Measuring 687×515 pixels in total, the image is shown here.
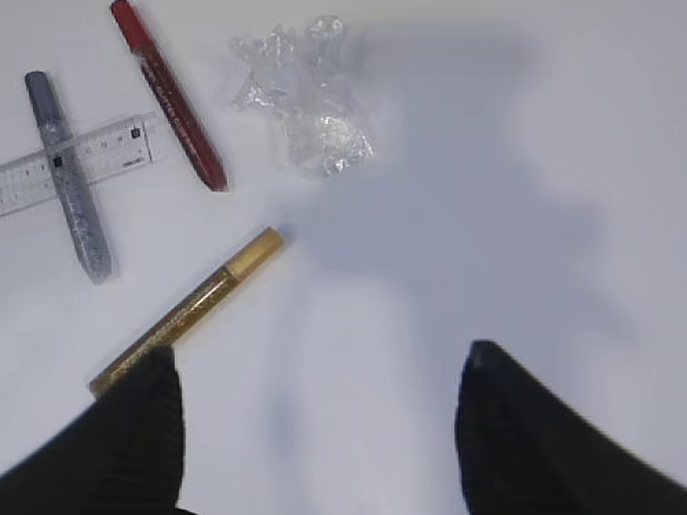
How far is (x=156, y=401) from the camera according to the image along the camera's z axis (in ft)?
0.331

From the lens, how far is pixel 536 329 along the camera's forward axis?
0.351 meters

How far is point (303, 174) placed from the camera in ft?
1.220

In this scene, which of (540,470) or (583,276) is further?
(583,276)

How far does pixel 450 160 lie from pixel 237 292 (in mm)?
136

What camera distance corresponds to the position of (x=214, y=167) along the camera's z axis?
36.6 cm

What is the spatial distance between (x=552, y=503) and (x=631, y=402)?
290 millimetres

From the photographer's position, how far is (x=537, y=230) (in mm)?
356

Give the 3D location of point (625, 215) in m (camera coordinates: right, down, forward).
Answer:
(0.145, -0.022, 0.353)

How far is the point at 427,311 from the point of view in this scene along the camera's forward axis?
35.7cm

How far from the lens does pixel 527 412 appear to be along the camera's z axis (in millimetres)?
94

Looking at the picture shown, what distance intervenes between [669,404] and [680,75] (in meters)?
0.168

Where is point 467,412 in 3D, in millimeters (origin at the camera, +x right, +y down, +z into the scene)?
(20, 26, 114)

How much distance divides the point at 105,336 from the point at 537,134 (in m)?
0.259

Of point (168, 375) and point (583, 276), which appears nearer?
point (168, 375)

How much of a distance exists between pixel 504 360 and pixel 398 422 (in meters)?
0.250

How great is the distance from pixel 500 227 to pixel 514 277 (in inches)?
1.05

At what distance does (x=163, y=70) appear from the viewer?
0.376 m

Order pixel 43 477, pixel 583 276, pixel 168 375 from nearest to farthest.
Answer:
pixel 43 477, pixel 168 375, pixel 583 276

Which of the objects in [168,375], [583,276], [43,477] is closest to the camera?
[43,477]

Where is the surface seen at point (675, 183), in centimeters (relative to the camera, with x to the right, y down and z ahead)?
(16.9, -3.8, 35.2)

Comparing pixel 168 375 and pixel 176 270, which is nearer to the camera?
pixel 168 375

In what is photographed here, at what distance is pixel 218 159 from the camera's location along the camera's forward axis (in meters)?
0.378
